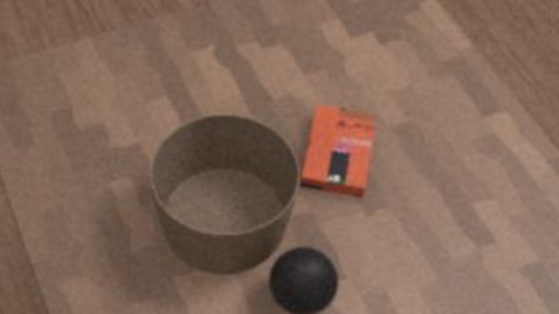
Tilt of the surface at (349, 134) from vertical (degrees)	90
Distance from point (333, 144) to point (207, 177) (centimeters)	12.2
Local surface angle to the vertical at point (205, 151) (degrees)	6
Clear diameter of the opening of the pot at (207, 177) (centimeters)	12.1
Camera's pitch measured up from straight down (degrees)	37
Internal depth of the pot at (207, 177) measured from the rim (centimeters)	7.0
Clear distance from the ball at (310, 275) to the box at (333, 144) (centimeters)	8.6
